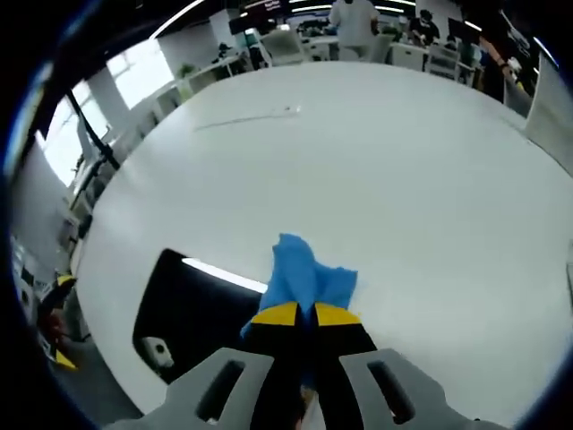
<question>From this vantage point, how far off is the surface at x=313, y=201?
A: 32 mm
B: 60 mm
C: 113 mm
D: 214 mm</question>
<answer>D: 214 mm</answer>
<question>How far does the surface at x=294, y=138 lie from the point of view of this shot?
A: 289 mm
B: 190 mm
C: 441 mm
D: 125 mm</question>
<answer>A: 289 mm</answer>
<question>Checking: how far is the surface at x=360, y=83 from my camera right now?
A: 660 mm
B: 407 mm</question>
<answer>B: 407 mm</answer>
